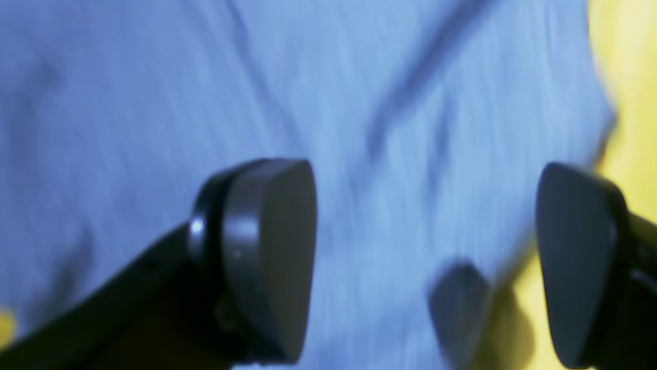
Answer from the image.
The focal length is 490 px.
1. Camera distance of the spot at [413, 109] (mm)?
239 mm or so.
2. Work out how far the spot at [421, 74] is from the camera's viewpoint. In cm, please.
Roughly 24.3 cm.
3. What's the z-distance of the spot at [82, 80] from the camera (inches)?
Depth: 12.5 in.
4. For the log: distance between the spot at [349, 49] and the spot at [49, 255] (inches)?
It's about 7.9 in.
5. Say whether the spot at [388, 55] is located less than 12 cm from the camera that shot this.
no
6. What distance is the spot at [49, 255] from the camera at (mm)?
Roughly 298 mm from the viewpoint.
